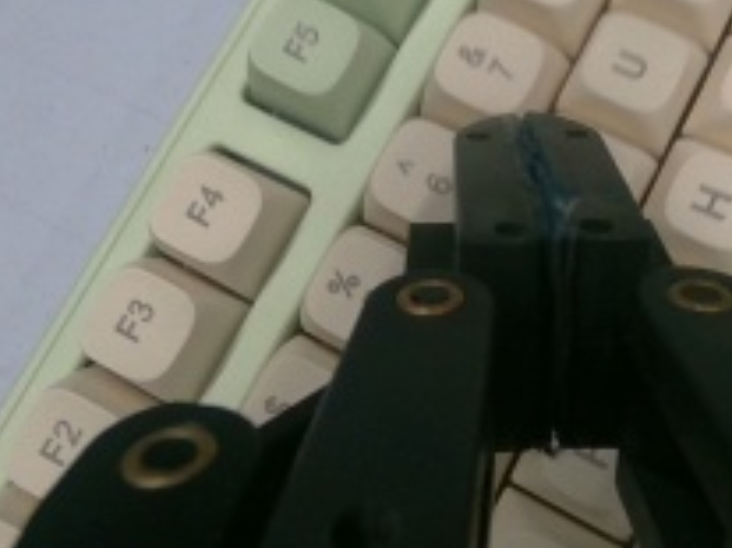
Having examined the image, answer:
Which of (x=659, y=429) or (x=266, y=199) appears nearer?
(x=659, y=429)

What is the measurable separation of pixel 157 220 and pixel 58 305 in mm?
63

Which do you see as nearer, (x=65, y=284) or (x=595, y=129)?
(x=595, y=129)

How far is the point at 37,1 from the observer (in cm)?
18.9

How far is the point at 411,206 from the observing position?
0.109 metres

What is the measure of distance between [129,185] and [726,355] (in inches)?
5.28

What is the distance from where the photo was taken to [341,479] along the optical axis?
0.057m

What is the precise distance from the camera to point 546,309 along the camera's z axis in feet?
0.272

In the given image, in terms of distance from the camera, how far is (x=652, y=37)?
4.18 inches

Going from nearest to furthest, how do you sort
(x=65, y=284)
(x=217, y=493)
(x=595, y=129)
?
(x=217, y=493)
(x=595, y=129)
(x=65, y=284)

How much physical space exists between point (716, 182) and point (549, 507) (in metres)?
0.049

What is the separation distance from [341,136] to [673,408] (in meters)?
0.071

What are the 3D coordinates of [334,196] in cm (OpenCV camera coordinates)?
(-0.4, -1.2, 11.9)

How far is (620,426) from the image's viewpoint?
85 millimetres

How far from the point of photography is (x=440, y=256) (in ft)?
0.303

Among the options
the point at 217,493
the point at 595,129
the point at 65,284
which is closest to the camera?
the point at 217,493

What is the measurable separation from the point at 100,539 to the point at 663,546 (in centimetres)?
5.0

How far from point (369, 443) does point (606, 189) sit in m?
0.042

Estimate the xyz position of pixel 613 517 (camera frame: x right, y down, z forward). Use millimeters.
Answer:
(32, 32, 97)

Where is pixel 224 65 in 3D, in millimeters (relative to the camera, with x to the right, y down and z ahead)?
(-23, -35, 130)

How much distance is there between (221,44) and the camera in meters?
0.170

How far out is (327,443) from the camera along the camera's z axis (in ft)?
0.199

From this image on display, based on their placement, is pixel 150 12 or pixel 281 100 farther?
pixel 150 12
